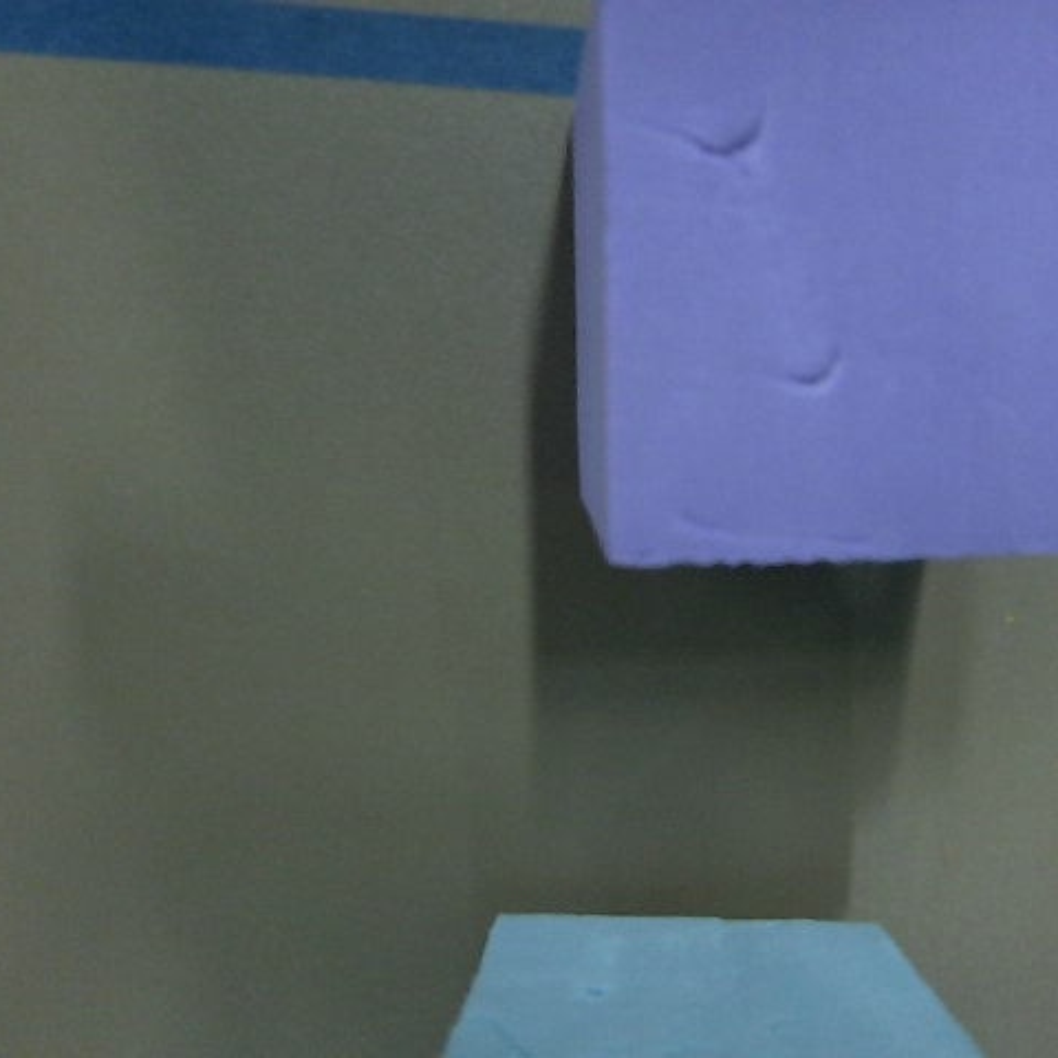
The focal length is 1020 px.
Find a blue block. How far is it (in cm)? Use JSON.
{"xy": [567, 986], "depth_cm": 13.4}
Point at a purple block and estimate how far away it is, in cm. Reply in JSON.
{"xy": [876, 230], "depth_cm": 10.3}
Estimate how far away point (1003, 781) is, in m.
0.178
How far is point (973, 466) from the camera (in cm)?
10.7
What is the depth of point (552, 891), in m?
0.174
